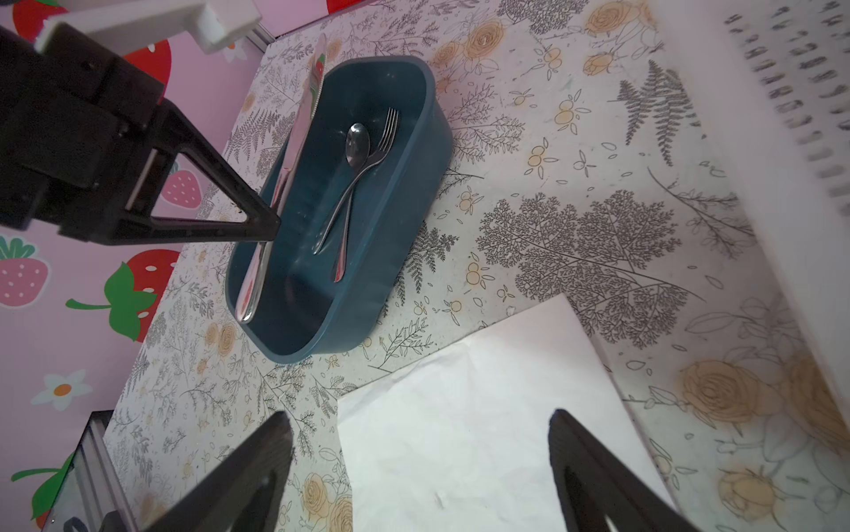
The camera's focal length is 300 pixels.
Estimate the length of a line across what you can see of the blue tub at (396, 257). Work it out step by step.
Real span ≈ 22.5 cm
Opposite edges: (306, 357), (408, 56)
Span in pixels = √((408 − 306)² + (357 − 56)²) = 318 px
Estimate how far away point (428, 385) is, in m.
0.218
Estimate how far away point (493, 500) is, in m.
0.178
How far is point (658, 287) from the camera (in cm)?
16.8
